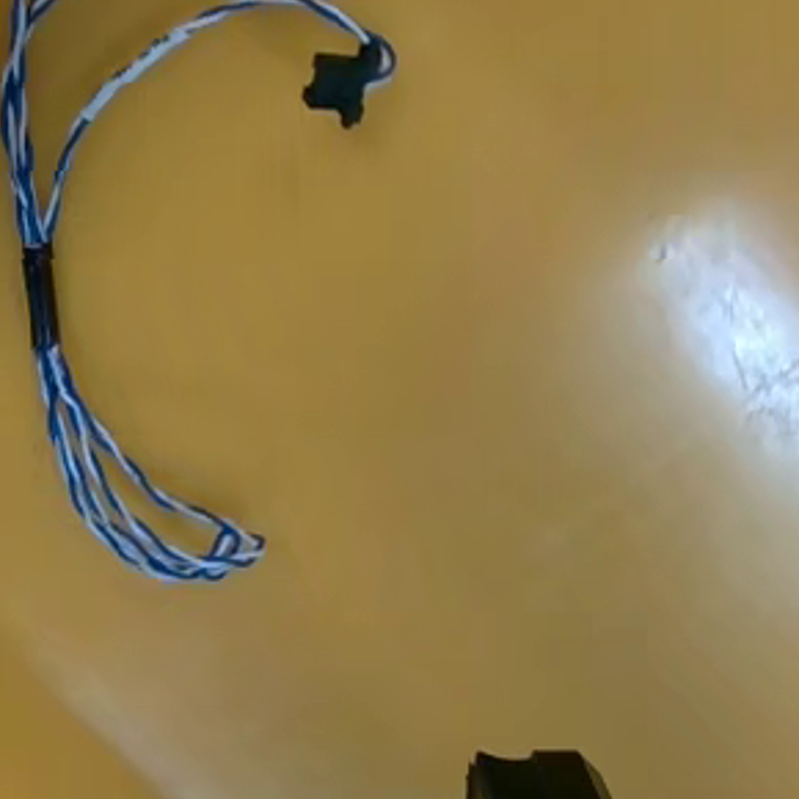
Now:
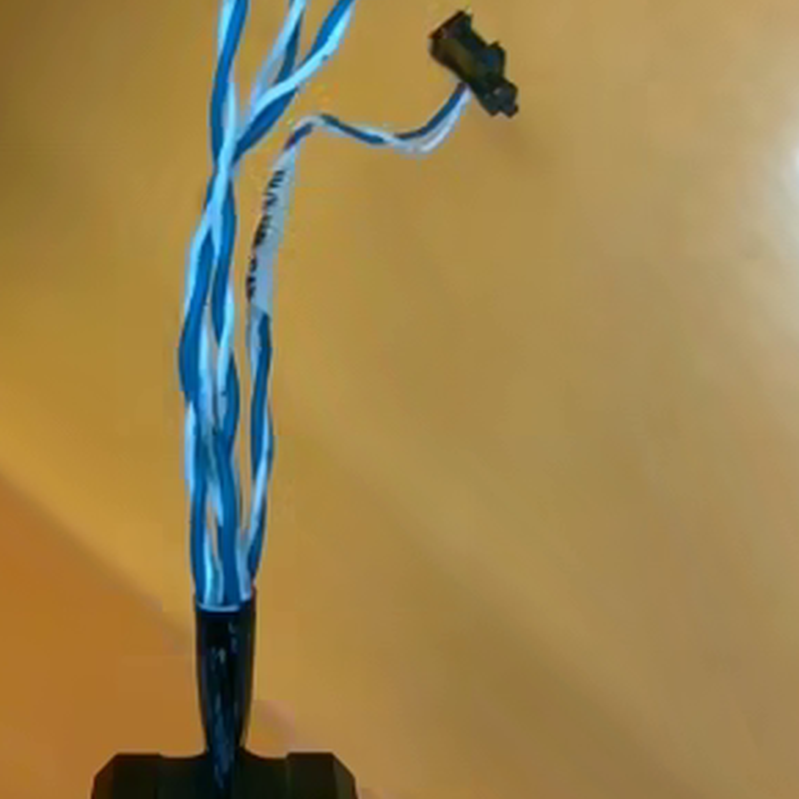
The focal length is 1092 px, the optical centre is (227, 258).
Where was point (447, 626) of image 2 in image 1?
out of view
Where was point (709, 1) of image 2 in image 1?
[303, 334]
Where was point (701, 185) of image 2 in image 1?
[307, 467]
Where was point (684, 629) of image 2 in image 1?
out of view
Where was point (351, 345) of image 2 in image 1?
[39, 579]
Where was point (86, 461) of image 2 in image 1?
out of view
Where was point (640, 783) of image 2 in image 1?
out of view
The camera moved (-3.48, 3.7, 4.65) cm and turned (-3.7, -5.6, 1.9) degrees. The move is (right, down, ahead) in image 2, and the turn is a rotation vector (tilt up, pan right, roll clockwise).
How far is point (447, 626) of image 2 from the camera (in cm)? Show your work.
Match in image 1: out of view, so can't triangulate
Depth ≈ 19.9 cm
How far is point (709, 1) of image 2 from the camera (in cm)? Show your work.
Match in image 1: (303, 334)
Lens distortion: small
With the camera's turn undone = (303, 334) rotated by (3.7, 5.6, -1.9) degrees = (412, 259)
Parallax in x = 412 - 709 = -297 px
Pixels from centre = 412 - 227 = 185 px
Depth = (focal length · move right - pixels from centre · move ahead) / parallax = (1092 · (-3.48) - 185 · 4.65) / (-297) = (-3800.16 - 860.25) / (-297) = -4660.41 / (-297) = 15.7 cm
